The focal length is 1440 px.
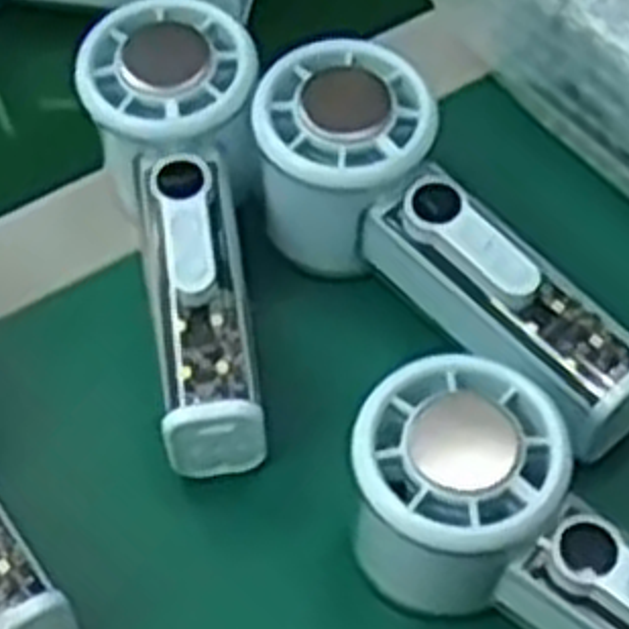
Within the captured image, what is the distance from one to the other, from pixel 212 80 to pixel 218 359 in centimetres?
9.7

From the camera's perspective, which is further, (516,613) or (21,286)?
(21,286)

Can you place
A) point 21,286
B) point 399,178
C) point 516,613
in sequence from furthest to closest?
point 21,286
point 399,178
point 516,613

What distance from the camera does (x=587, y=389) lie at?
41.7 cm

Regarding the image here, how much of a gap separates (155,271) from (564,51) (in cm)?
15.9

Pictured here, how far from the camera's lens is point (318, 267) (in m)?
0.480

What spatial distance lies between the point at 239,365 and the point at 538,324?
3.56 inches

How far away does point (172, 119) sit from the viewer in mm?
456

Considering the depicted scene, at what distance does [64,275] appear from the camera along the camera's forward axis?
514 mm

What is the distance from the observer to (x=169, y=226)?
44.4 cm

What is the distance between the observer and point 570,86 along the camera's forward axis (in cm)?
49.5

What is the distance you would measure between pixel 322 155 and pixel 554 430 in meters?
0.119

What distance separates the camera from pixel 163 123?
45.6 centimetres

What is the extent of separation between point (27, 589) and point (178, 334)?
8.9cm

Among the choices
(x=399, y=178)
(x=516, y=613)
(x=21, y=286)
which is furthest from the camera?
(x=21, y=286)

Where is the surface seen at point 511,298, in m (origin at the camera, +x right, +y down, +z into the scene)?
(0.059, -0.005, 0.432)

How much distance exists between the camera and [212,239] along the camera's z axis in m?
0.444

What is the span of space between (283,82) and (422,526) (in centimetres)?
16.0

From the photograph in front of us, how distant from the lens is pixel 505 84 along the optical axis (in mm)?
522

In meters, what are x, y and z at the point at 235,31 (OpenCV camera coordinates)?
(-0.026, -0.091, 0.472)

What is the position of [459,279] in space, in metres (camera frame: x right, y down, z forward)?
(0.044, -0.010, 0.440)
